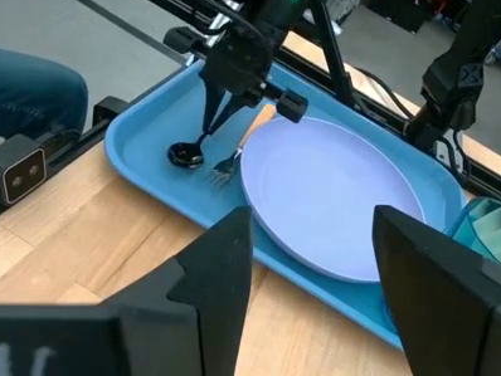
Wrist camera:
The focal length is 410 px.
what's the side-to-side gap from the fingers to the black spoon at (184, 155)
Use inches. Count right as positive. -4.4
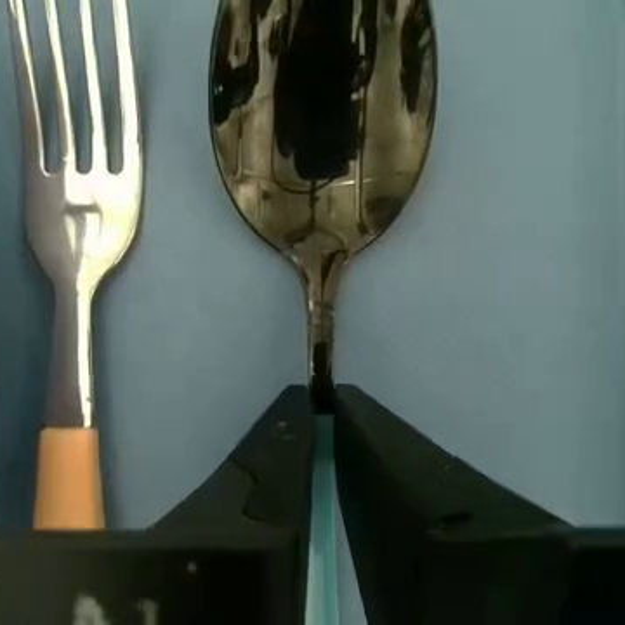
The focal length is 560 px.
what's the side-to-side gap from the fingers to the orange-handled fork at (77, 209)
Use inches. Use signs: + is right. -1.9
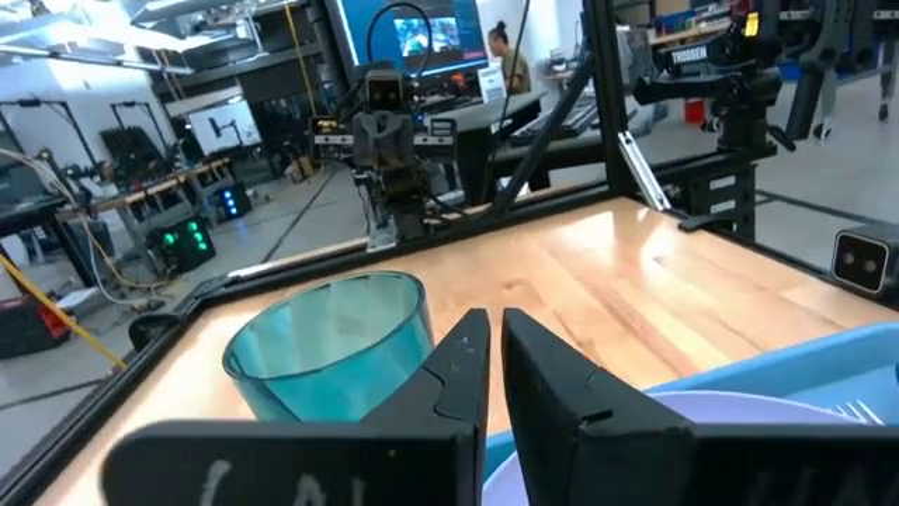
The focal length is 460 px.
what's the side-to-side gap from the fingers to the cup at (335, 345)
Use inches. Use signs: + is right. -2.8
